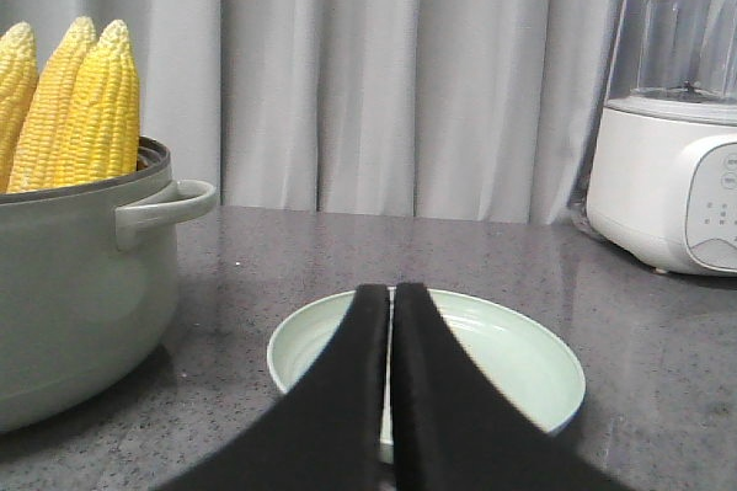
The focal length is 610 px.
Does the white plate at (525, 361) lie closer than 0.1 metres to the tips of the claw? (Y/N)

N.

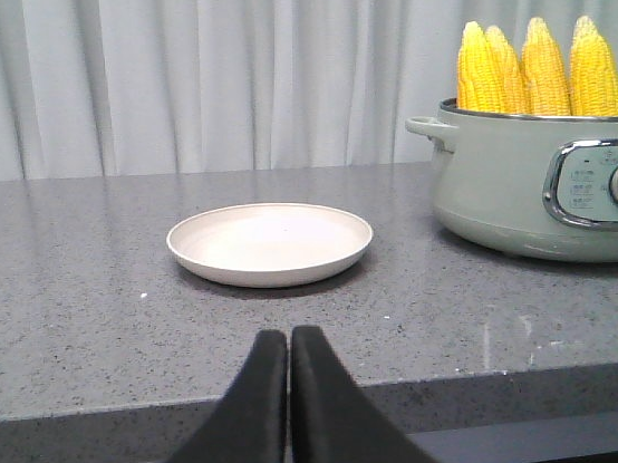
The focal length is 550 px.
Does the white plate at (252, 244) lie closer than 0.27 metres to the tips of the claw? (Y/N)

N.

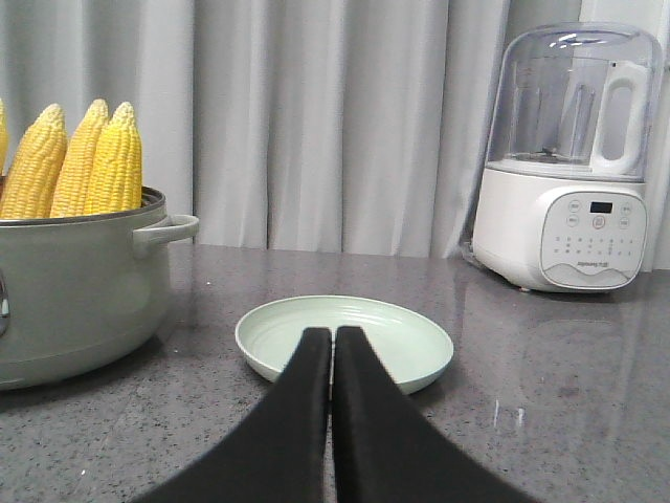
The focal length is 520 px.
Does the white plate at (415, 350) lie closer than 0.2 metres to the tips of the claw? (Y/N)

N.

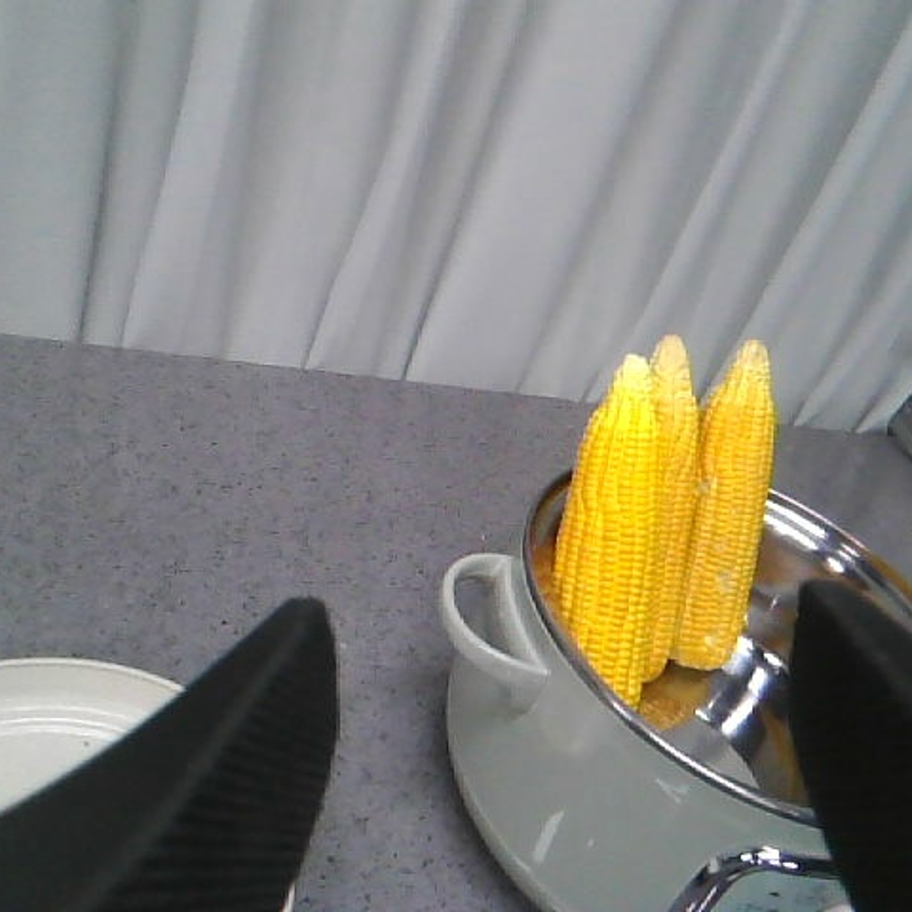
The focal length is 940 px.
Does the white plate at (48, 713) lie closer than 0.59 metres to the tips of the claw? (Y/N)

Y.

